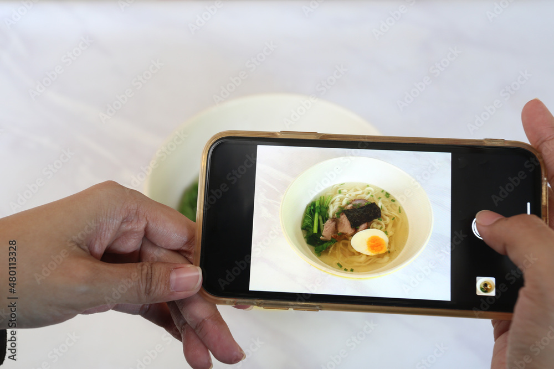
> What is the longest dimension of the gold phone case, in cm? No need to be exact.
Around 15 cm.
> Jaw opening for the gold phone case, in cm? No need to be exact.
Around 8 cm.
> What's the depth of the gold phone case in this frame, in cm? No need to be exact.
Around 20 cm.
